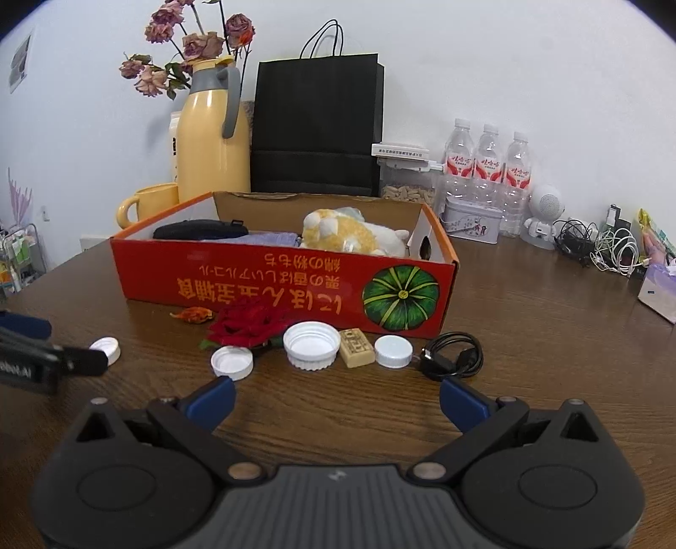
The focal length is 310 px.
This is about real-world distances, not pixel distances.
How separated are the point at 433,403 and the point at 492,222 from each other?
43.5 cm

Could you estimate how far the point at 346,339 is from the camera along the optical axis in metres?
0.235

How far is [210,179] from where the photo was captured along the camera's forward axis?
475mm

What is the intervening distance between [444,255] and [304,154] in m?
0.421

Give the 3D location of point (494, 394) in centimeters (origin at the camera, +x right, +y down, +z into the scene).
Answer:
(11.3, 6.5, 20.1)

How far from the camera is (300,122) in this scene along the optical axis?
53.2 centimetres

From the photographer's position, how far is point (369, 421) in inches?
7.18

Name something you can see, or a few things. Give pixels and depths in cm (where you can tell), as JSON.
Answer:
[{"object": "black cable", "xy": [452, 357]}, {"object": "red flower", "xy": [249, 323], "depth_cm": 21.9}, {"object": "tan block", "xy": [357, 346], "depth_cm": 22.8}]

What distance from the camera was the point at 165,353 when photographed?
222 millimetres

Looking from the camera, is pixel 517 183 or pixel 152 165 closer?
pixel 517 183

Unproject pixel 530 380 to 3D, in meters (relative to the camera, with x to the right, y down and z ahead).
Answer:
(0.153, 0.061, 0.213)

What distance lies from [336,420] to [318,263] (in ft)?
0.377

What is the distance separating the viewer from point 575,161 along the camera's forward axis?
498mm

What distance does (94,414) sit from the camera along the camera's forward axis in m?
0.065

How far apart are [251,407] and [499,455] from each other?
6.33 inches

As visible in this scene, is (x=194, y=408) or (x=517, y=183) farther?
(x=517, y=183)

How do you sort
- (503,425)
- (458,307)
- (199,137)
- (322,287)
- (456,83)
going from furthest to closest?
1. (456,83)
2. (199,137)
3. (458,307)
4. (322,287)
5. (503,425)

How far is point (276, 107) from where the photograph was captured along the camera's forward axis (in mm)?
527
